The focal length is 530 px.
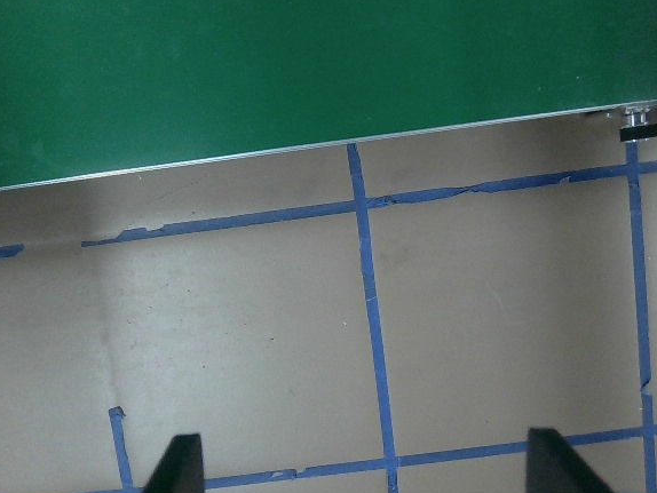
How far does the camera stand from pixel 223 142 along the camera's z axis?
1.278ft

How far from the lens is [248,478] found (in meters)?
0.49

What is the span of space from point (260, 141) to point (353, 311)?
0.586 feet

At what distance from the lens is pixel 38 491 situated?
1.627 feet

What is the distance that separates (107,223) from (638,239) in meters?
0.47

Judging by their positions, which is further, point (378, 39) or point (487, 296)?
point (487, 296)

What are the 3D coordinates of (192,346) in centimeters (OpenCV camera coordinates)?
(-12.4, 9.1, 48.2)

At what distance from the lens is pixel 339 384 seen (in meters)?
0.49

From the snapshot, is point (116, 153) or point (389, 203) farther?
point (389, 203)

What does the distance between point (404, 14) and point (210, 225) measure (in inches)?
9.28

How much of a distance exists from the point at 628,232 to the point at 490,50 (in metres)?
0.22

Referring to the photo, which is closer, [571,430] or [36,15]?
[36,15]

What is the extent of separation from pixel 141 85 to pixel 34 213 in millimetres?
173

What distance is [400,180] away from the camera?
0.47 metres

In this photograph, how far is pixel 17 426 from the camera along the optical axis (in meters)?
0.49

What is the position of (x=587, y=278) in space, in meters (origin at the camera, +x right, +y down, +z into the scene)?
(0.232, 0.029, 0.476)

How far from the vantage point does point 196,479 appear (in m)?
0.14

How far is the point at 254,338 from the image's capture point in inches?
18.94

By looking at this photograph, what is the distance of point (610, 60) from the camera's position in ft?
1.27

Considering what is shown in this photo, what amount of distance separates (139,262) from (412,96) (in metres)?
0.28

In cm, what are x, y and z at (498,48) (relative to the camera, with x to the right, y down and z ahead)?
(12.3, -14.4, 38.5)
